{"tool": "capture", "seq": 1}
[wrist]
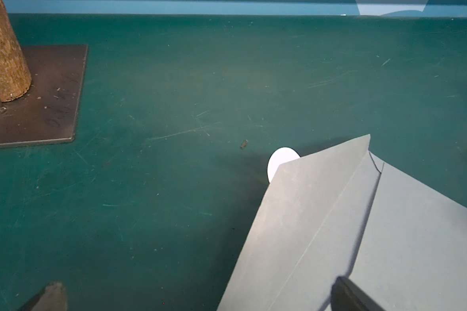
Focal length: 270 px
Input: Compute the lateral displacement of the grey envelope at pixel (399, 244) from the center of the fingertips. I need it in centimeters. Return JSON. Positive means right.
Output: {"right_cm": 14}
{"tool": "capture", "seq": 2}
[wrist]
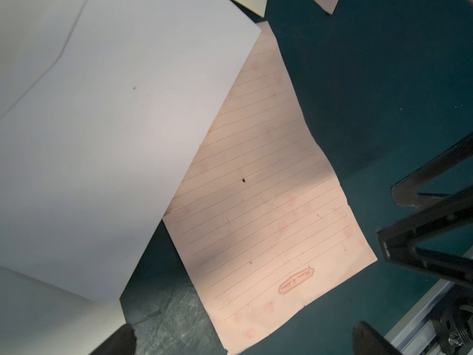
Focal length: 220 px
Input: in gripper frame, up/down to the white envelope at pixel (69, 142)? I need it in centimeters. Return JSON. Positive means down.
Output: {"down_cm": -6}
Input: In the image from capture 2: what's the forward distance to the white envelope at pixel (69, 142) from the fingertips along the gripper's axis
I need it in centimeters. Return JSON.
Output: {"answer_cm": 7}
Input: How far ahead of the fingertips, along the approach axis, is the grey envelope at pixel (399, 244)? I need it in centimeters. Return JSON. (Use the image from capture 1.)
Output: {"answer_cm": 7}
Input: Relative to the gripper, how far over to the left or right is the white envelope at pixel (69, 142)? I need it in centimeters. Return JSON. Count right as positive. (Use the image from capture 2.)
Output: {"right_cm": -11}
